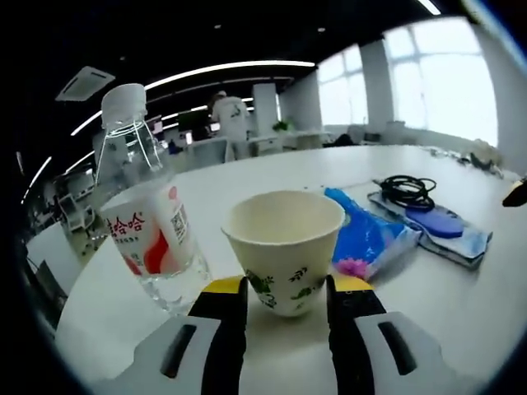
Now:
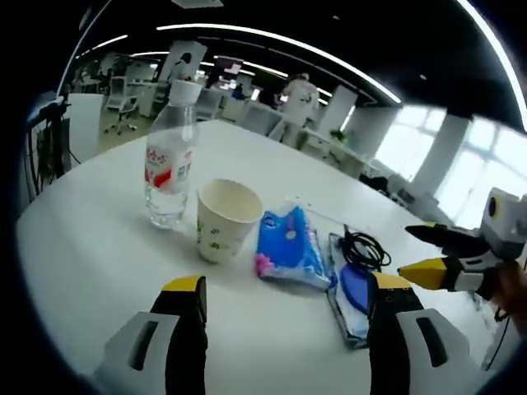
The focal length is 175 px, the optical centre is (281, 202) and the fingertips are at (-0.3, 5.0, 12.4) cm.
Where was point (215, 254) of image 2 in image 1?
[304, 304]
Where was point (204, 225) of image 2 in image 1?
[273, 277]
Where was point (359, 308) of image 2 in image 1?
[452, 235]
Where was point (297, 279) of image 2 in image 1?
[397, 254]
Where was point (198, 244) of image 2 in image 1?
[273, 308]
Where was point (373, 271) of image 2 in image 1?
[427, 199]
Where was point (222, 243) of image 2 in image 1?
[315, 281]
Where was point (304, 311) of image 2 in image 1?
[422, 275]
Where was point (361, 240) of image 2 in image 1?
[395, 183]
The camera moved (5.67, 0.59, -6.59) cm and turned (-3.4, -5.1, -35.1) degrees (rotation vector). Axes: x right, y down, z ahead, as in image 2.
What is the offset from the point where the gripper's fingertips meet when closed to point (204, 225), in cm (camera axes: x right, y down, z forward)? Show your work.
Same point in image 1: (273, 277)
Lens distortion: too large to triangulate
Depth ≈ 15.5 cm
Right of the camera ≈ -7.4 cm
Down from the camera ≈ 2.2 cm
Offset = (right, down, depth) - fingertips = (-7.4, 2.2, 15.5) - (-0.3, 5.0, 12.4) = (-7.1, -2.8, 3.1) cm
Is that point where the fingertips would close? no
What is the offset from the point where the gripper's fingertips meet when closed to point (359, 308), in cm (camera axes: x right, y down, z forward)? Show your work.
Same point in image 1: (452, 235)
Lens distortion: too large to triangulate
Depth ≈ 19.6 cm
Right of the camera ≈ 10.9 cm
Down from the camera ≈ 14.9 cm
Offset = (right, down, depth) - fingertips = (10.9, 14.9, 19.6) - (-0.3, 5.0, 12.4) = (11.2, 9.9, 7.2) cm
Is that point where the fingertips would close? no
